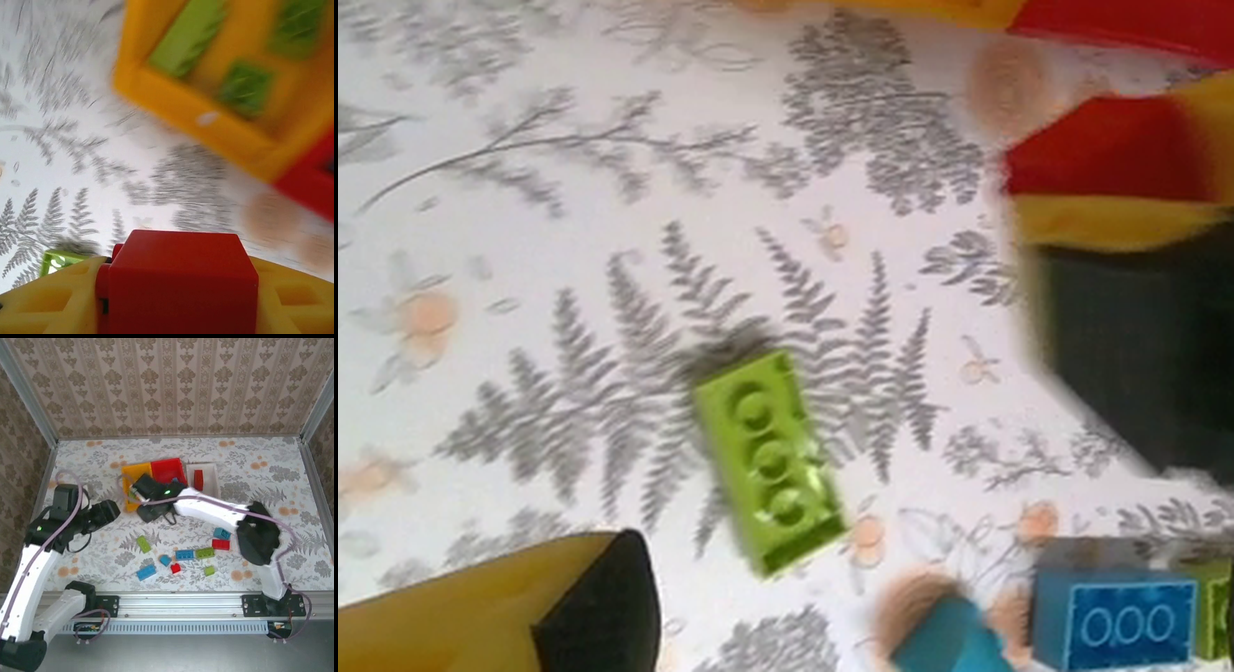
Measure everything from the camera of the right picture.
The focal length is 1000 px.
I'm wondering whether the green brick at pixel column 769, row 462 is less wide than 0.6 in. Reply YES or NO.
Answer: NO.
At what distance from the camera does the green brick at pixel column 769, row 462 appear? No need to be exact. Reply in plain English.
Answer: 12 in, roughly.
